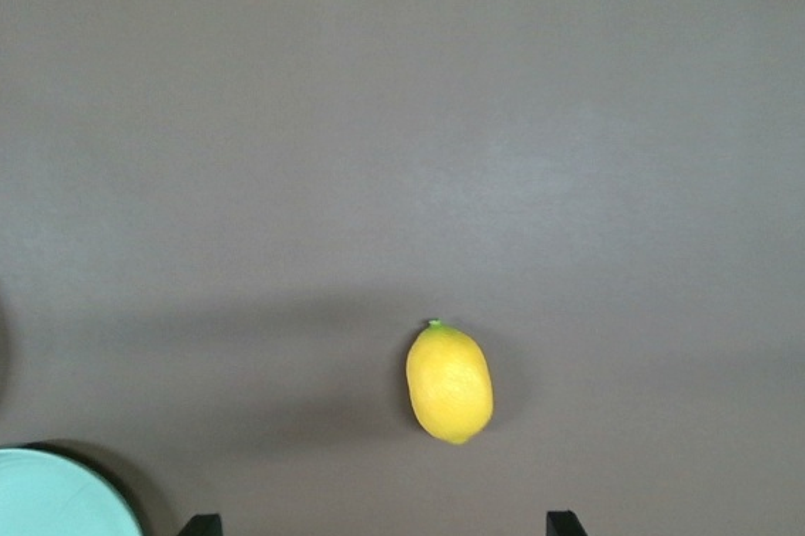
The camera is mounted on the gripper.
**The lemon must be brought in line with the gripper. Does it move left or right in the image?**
left

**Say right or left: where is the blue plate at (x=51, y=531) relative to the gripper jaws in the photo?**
left

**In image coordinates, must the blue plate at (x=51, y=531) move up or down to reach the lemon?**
up

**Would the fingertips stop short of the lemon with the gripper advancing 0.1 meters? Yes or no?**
yes

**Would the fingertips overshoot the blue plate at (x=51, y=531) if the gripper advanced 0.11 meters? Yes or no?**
no

